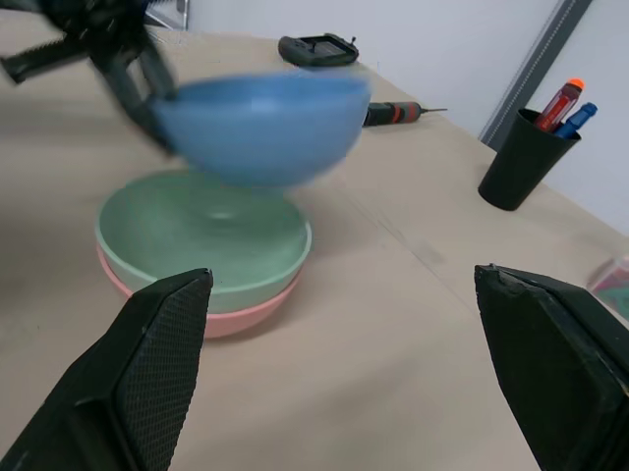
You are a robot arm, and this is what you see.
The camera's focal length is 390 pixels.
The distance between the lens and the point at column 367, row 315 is 0.316 meters.
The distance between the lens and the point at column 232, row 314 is 0.231 meters.
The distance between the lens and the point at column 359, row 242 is 0.387 meters.
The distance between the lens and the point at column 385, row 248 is 0.392 meters.
